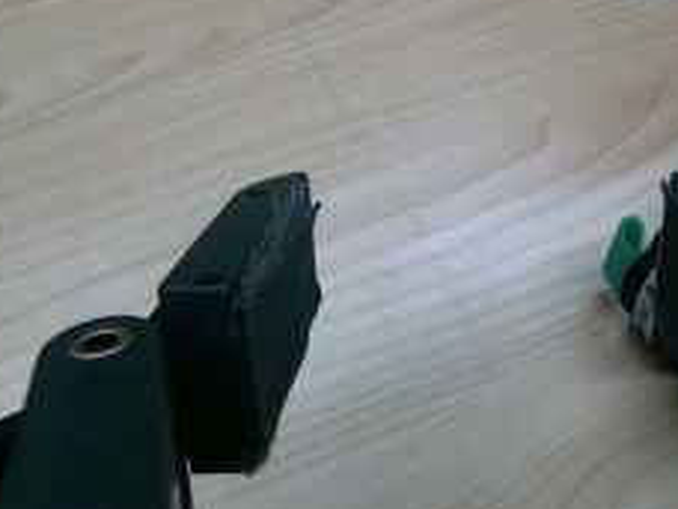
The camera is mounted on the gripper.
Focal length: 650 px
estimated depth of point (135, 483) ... 60 mm
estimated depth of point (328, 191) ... 226 mm
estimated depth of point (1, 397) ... 201 mm
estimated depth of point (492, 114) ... 238 mm
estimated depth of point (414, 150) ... 232 mm
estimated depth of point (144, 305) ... 211 mm
